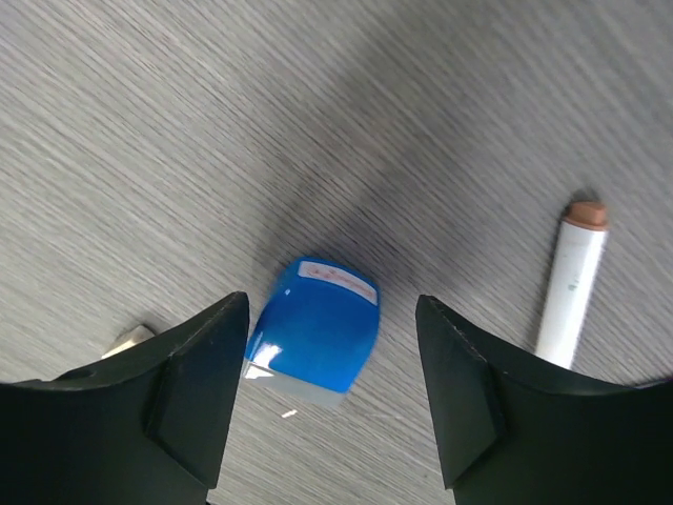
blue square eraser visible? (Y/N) Y
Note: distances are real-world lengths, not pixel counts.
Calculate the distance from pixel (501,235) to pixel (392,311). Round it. 0.05 metres
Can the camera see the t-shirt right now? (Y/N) N
